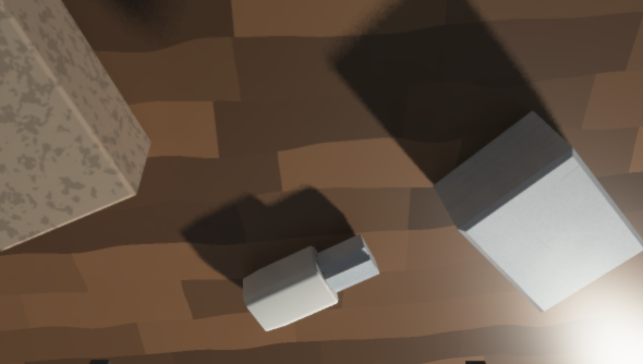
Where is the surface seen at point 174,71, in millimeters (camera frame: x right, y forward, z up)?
(-37, 141, 28)

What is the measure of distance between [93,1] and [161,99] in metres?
0.03

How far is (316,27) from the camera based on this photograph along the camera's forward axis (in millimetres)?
140

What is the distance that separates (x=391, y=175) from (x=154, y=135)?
6.8cm

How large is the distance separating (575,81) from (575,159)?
2.8 cm

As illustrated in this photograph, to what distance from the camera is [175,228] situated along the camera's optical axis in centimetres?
16.6

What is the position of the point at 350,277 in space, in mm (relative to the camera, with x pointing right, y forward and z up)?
(8, 168, -28)

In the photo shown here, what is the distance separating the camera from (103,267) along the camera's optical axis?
170mm

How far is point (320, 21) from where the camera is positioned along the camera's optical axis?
0.457 ft

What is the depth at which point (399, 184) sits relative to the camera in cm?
16.8

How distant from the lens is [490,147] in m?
0.16

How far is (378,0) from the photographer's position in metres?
0.14

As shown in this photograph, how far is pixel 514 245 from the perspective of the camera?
0.503 feet

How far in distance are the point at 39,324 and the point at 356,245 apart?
0.11 m

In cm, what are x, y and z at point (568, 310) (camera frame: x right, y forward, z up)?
(8.6, 20.5, -4.5)

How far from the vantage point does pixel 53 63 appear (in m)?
0.11
